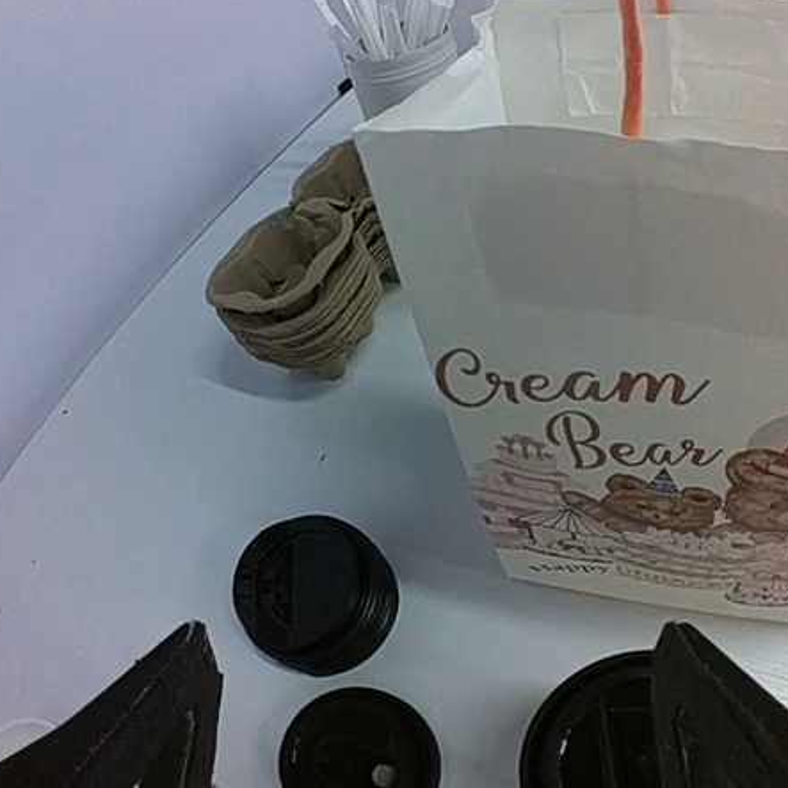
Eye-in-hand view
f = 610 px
To grasp the round black plastic lid located at (589, 739), the jaws have to slide right.
On the wrist cam picture, the round black plastic lid located at (589, 739) is away from where the fingers aim, vertically, by 109 mm down.
